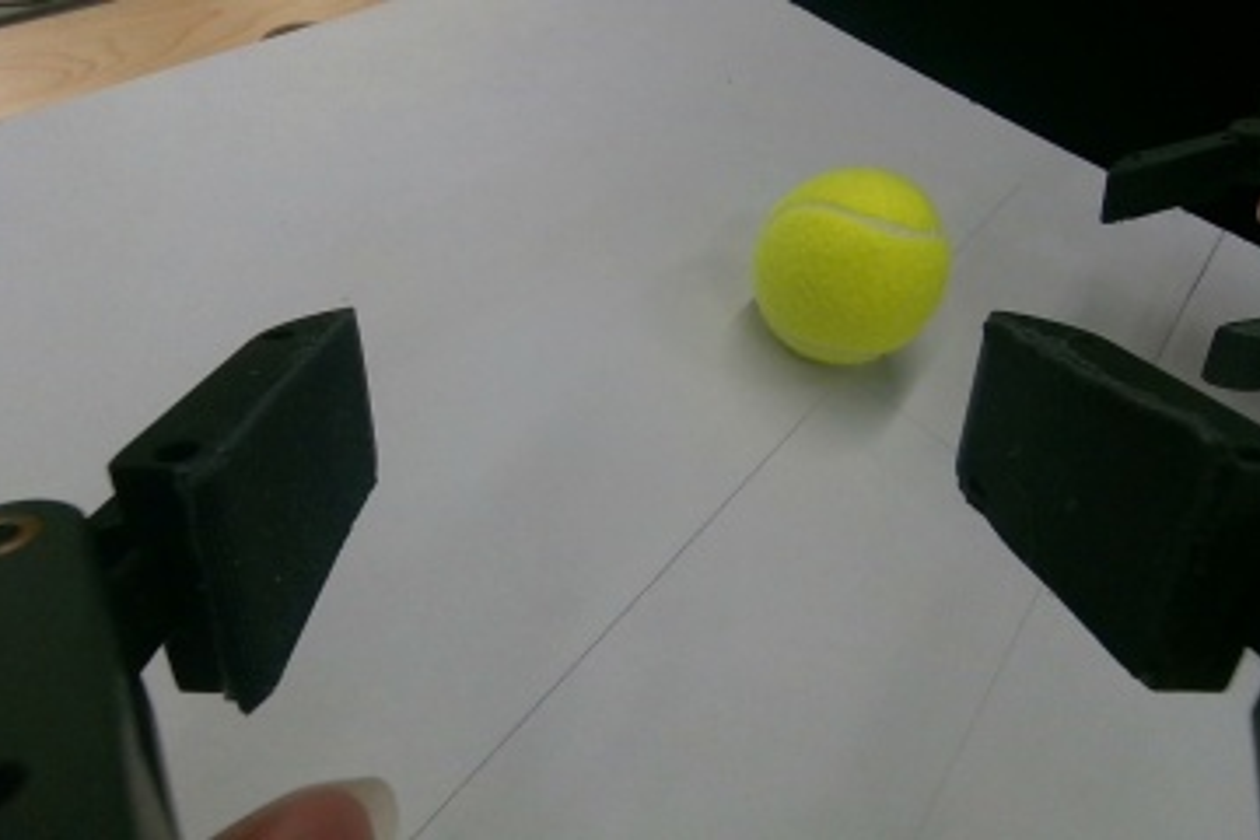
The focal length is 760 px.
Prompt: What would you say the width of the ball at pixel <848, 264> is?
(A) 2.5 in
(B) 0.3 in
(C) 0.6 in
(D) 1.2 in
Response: (A) 2.5 in

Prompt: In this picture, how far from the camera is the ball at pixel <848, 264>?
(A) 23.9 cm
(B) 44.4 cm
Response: (A) 23.9 cm

